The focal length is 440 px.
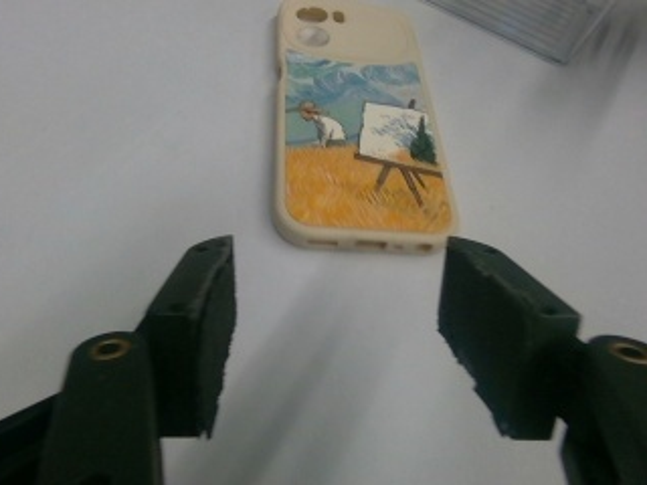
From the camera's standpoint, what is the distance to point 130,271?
0.17 metres

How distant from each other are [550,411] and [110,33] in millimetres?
270

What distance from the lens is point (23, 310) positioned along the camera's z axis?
0.16m

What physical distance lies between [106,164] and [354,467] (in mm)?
164

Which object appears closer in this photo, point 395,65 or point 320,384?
point 320,384

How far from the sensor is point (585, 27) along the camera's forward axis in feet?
0.99

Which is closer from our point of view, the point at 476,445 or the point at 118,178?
the point at 476,445

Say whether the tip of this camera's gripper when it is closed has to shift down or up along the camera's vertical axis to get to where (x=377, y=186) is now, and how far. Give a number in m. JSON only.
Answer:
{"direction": "up", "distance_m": 0.033}

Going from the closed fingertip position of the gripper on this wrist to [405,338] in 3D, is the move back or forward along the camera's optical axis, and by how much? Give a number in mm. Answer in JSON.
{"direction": "forward", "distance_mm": 64}

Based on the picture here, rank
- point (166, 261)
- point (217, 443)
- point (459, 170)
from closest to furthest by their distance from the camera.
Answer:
point (217, 443) < point (166, 261) < point (459, 170)

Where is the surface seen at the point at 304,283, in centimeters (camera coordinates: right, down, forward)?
(-0.8, 1.7, 18.2)

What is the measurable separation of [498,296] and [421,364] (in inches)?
3.92

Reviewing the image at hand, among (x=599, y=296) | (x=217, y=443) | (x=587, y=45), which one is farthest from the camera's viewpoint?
(x=587, y=45)

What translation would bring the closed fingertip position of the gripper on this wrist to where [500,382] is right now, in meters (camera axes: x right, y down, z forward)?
(0.028, 0.018, -0.034)

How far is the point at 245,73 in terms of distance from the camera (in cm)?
24.0

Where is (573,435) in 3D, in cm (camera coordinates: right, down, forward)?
(3.9, 3.0, 7.0)

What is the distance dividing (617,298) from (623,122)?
0.422ft

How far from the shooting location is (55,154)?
0.19m

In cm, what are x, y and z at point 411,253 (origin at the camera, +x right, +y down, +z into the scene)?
(3.9, 0.5, 19.8)

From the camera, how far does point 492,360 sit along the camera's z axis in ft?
0.27

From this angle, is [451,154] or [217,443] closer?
[217,443]

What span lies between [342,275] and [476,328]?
0.10m

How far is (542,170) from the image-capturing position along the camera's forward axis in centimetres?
24.0

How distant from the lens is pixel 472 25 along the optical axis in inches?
11.81

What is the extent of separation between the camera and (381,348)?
0.17m

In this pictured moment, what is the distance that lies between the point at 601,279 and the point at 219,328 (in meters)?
0.20

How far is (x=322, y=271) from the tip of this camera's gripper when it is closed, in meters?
0.07
